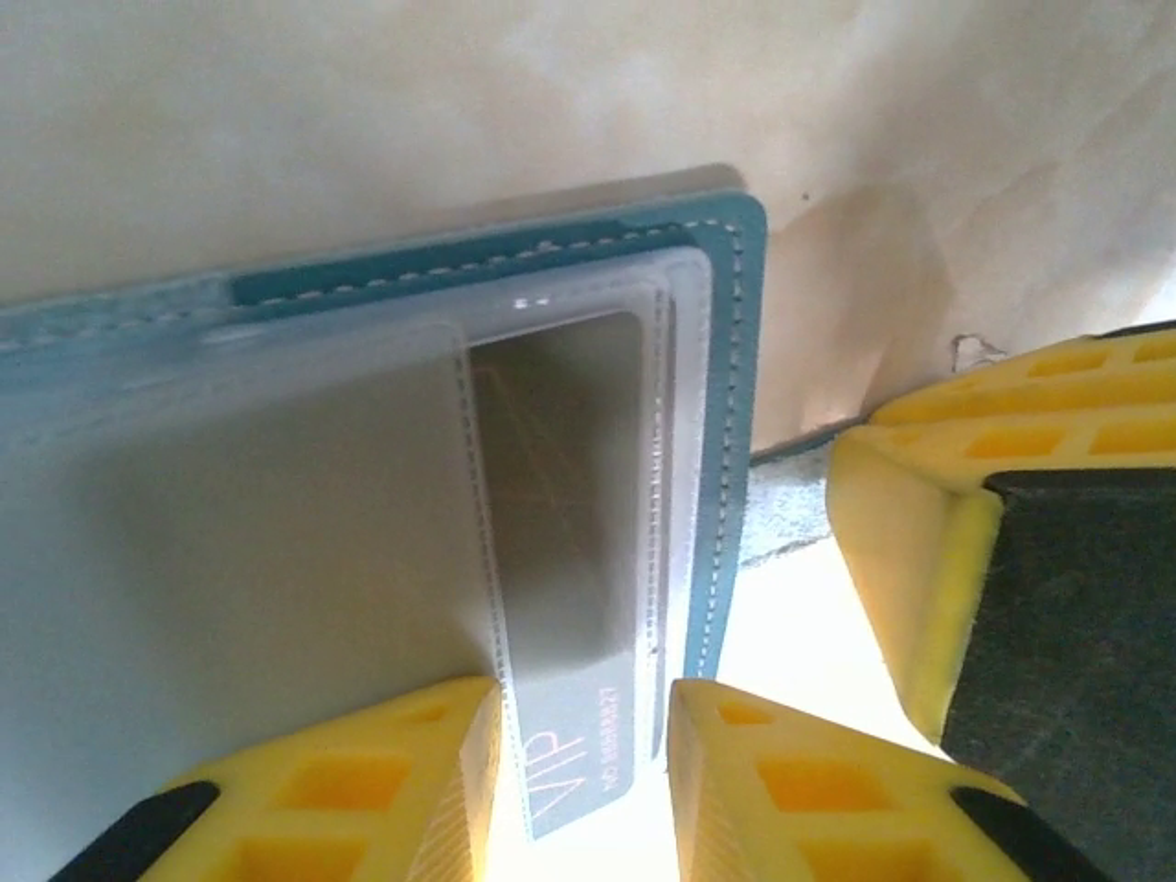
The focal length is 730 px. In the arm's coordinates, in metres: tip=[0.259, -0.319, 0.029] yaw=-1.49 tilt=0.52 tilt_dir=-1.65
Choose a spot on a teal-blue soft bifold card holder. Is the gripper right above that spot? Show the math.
Teal-blue soft bifold card holder: at (728, 350)
Where the gripper would land: (556, 673)
Gap right in the picture ≈ 0.024 m
Gap up in the picture ≈ 0.042 m
Picture right, in the arm's axes = (cos(yaw), sin(yaw)) = (cos(-1.49), sin(-1.49)) = (0.081, -0.997)
Picture up, in the arm's axes = (-sin(yaw), cos(yaw)) = (0.997, 0.081)
Move = gap right · picture right + gap up · picture up = 0.024 · (0.081, -0.997) + 0.042 · (0.997, 0.081) = (0.044, -0.021) m
Goal = tip + move = (0.259, -0.319) + (0.044, -0.021) = (0.303, -0.340) m
Distance to move = √(0.044² + (-0.021)²) = 0.049 m
Lined up (within 0.02 m)? 0.049 ≥ 0.02, so no
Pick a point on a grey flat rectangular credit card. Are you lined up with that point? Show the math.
Grey flat rectangular credit card: at (561, 587)
Where the gripper would land: (556, 673)
Gap right in the picture ≈ 0.001 m
Gap up in the picture ≈ 0.015 m
Picture right, in the arm's axes = (cos(yaw), sin(yaw)) = (cos(-1.49), sin(-1.49)) = (0.081, -0.997)
Picture up, in the arm's axes = (-sin(yaw), cos(yaw)) = (0.997, 0.081)
Move = gap right · picture right + gap up · picture up = 0.001 · (0.081, -0.997) + 0.015 · (0.997, 0.081) = (0.015, 0.000) m
Goal = tip + move = (0.259, -0.319) + (0.015, 0.000) = (0.274, -0.319) m
Distance to move = √(0.015² + 0.000²) = 0.015 m
Lined up (within 0.02 m)? 0.015 < 0.02, so yes
